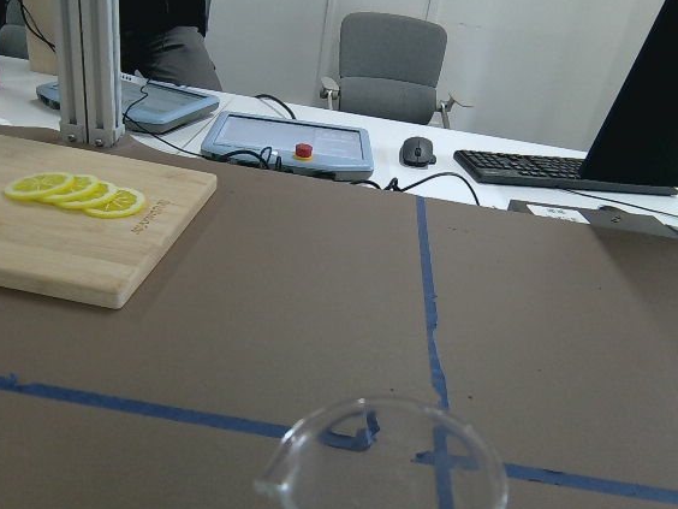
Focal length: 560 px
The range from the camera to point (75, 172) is 0.557 meters.
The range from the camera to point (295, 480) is 0.303 meters.
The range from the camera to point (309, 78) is 2.487 meters.
